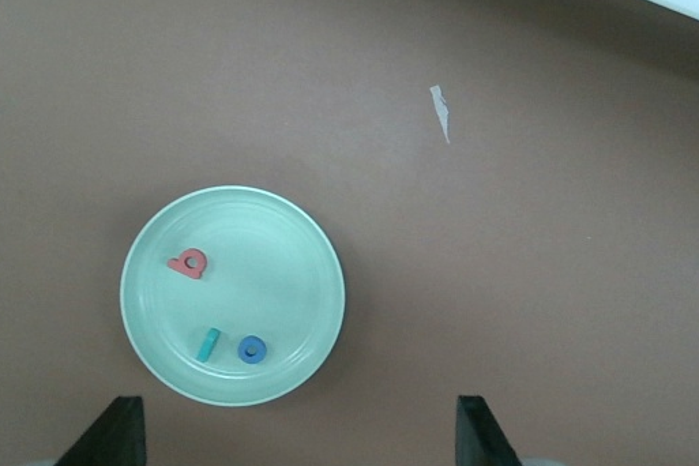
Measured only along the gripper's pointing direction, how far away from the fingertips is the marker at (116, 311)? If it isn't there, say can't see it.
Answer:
can't see it
Locate the plate with one point. If it isn't there, say can't see it.
Answer:
(265, 270)
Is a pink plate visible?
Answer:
no
